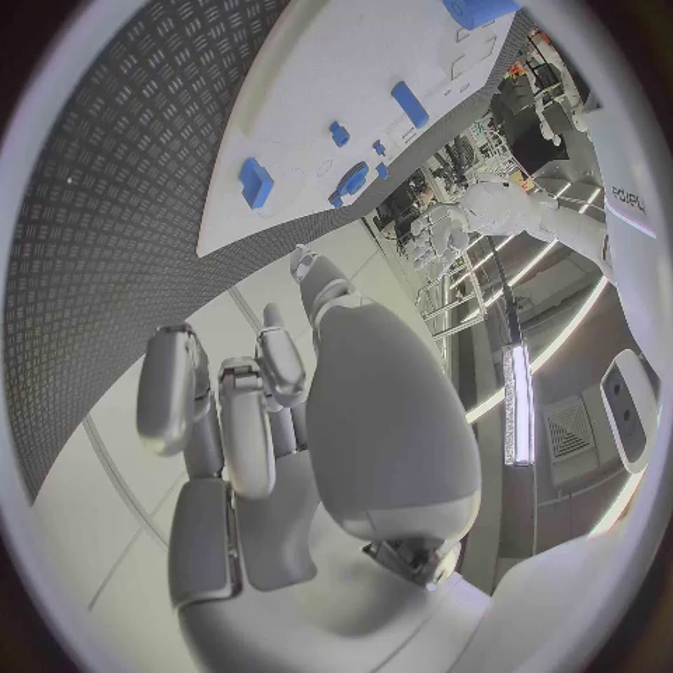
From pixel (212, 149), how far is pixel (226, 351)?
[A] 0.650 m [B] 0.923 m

B

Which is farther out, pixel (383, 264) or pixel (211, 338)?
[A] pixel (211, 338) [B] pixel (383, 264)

B

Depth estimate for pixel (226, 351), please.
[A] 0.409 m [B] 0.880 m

B

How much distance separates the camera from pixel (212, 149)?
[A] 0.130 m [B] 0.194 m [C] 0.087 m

C

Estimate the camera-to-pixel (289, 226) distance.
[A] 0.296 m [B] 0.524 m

A

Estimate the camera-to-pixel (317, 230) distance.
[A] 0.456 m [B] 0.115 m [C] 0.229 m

A

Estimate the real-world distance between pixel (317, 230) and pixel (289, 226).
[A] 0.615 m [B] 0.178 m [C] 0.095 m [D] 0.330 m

B

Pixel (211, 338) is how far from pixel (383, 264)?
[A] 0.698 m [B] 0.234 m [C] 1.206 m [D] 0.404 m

C

